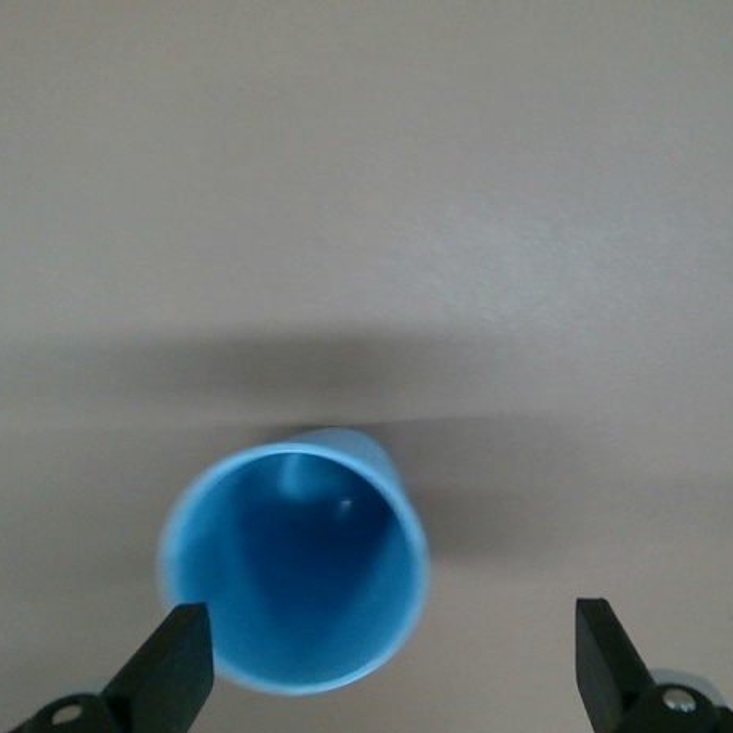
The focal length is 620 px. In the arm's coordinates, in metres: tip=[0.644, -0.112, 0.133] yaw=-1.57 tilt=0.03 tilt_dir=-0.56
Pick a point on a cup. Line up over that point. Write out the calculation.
Cup: at (295, 568)
Where the gripper would land: (405, 481)
Gap right in the image ≈ -0.048 m
Gap up in the image ≈ -0.028 m
Image right, in the arm's axes = (cos(yaw), sin(yaw)) = (cos(-1.57), sin(-1.57)) = (0.001, -1.000)
Image up, in the arm's axes = (-sin(yaw), cos(yaw)) = (1.000, 0.001)
Move = gap right * image right + gap up * image up = -0.048 * (0.001, -1.000) + (-0.028) * (1.000, 0.001) = (-0.028, 0.048) m
Goal = tip + move = (0.644, -0.112) + (-0.028, 0.048) = (0.616, -0.064) m
Length of the move = sqrt((-0.028)^2 + 0.048^2) = 0.056 m
Already lined up (within 0.02 m)? 0.056 >= 0.02, so no
